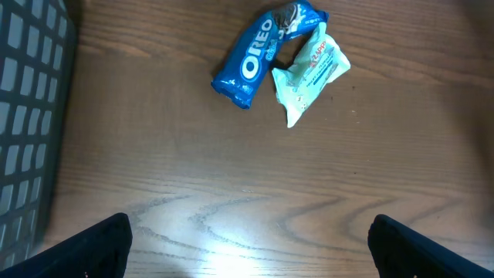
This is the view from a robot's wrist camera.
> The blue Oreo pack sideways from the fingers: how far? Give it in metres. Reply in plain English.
Roughly 0.055m to the right.
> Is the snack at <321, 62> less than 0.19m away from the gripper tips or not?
No.
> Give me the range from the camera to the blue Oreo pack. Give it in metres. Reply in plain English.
Roughly 0.317m from the viewpoint.
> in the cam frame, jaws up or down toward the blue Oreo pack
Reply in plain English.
I'd say up.
